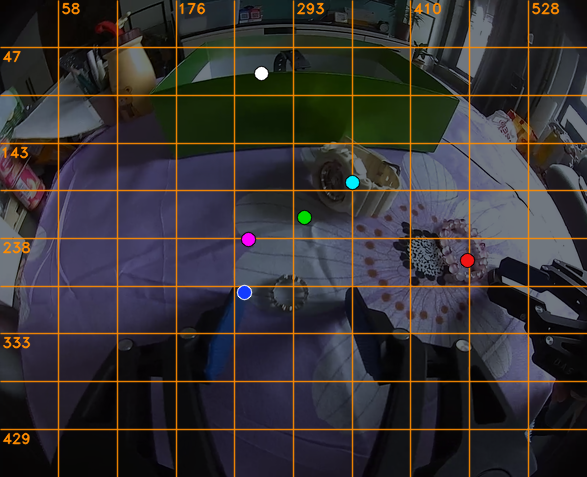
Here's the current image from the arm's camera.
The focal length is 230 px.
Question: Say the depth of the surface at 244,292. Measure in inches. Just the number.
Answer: 5.0

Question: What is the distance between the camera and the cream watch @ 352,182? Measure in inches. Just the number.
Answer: 5.1

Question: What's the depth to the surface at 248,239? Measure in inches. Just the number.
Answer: 5.7

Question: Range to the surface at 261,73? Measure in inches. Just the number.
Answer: 5.1

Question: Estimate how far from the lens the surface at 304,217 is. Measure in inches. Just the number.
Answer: 6.1

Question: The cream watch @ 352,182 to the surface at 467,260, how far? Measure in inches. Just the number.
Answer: 4.7

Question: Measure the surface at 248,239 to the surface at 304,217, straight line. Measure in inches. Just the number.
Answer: 1.6

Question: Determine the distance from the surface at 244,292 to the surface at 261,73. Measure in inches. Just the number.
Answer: 5.8

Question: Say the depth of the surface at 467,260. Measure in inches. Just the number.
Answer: 5.6

